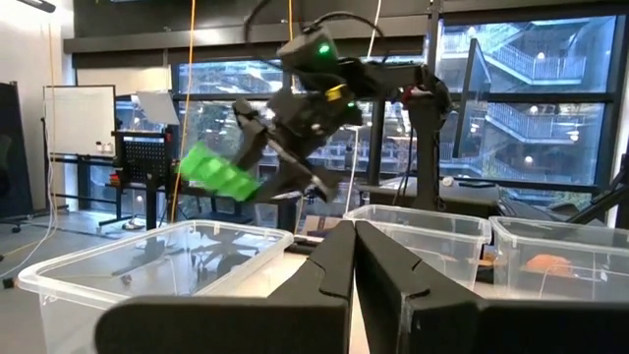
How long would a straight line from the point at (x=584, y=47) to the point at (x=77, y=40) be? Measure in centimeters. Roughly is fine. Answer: 546 centimeters
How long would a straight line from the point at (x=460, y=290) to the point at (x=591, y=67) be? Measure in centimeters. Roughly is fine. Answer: 378 centimeters
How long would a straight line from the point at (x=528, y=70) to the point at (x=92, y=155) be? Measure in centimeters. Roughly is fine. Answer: 450 centimeters
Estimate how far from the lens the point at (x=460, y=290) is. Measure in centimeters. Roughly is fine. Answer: 6 centimeters
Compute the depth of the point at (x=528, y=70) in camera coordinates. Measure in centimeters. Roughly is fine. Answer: 292 centimeters
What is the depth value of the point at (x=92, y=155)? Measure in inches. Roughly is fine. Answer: 136 inches
